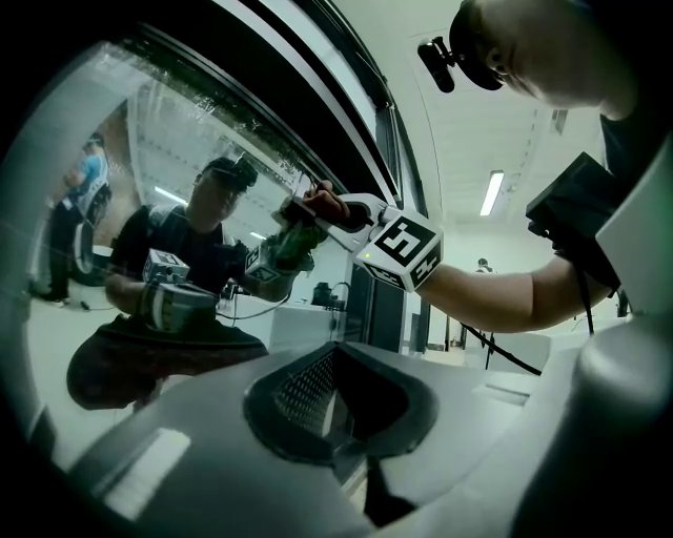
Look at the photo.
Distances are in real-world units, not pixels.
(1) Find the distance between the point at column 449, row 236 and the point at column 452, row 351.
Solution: That's roughly 2.19 m.
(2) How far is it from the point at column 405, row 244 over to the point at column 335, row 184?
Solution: Looks like 0.28 m.
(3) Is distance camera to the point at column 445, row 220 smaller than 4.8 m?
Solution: Yes
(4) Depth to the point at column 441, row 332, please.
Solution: Estimated at 2.32 m.
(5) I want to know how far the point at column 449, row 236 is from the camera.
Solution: 2.85 m from the camera.
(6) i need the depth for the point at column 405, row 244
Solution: It's 0.16 m away.
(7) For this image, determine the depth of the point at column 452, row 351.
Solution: It's about 2.16 m away.
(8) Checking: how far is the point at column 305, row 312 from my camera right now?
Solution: 0.33 m or so.
